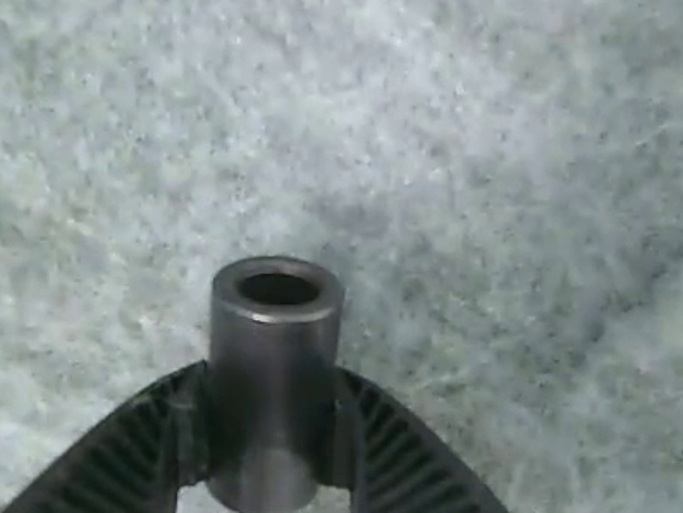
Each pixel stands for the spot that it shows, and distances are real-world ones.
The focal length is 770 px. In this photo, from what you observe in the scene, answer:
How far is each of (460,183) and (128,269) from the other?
0.203 ft

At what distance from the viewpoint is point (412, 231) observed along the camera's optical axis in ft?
0.468

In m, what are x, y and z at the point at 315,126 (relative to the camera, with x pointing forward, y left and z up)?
(0.139, 0.005, 0.023)

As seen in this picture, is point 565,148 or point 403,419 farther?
point 565,148

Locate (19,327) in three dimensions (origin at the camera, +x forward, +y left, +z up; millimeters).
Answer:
(134, 56, -12)

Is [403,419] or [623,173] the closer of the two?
[403,419]

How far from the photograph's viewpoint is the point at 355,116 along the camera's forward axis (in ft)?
0.460

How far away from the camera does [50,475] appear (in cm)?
9.5

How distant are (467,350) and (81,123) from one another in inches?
3.17

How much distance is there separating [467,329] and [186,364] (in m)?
0.052

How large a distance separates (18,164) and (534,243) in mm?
94

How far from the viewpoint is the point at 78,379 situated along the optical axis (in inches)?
5.35

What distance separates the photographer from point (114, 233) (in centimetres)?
13.6

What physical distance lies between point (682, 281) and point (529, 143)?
4.0 centimetres

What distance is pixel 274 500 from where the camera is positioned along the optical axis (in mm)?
119

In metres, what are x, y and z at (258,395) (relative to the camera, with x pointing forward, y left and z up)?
(0.112, 0.012, -0.020)

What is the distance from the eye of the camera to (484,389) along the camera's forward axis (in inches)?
5.73

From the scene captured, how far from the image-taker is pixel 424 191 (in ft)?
0.467

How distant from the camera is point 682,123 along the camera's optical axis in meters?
0.148

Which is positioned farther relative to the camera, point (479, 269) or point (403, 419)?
point (479, 269)

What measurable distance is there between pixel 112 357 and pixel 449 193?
6.8 centimetres
